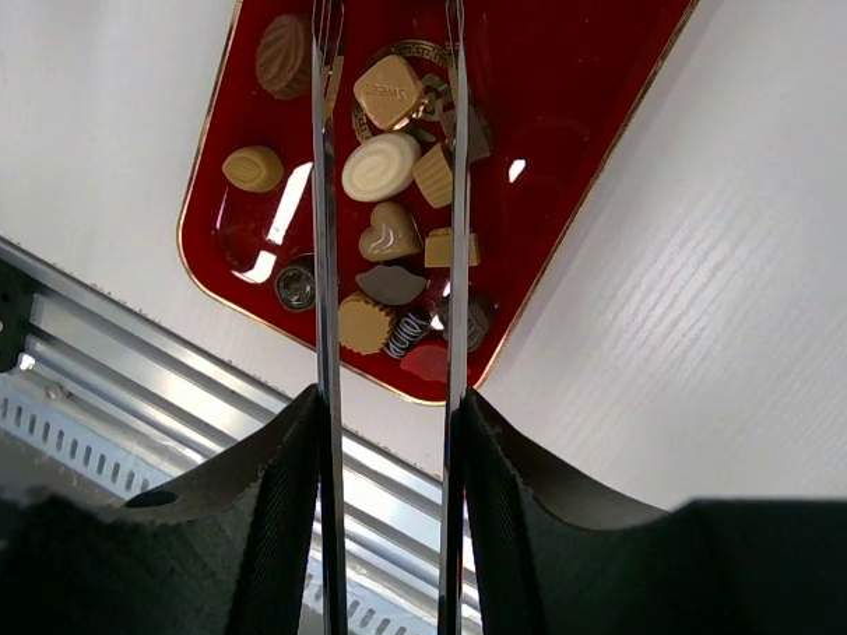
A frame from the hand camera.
Q1. How far apart sideways are the gripper tips and the chocolates, and in what direction? Roughly is fine.
A1. 6 millimeters to the left

Q2. How far does the aluminium rail sit to either side of the jaws? Roughly is fine.
A2. 142 millimeters to the left

Q3. Along the approach axis only, how far from the fingertips to the chocolates? Roughly is fine.
A3. about 127 millimeters

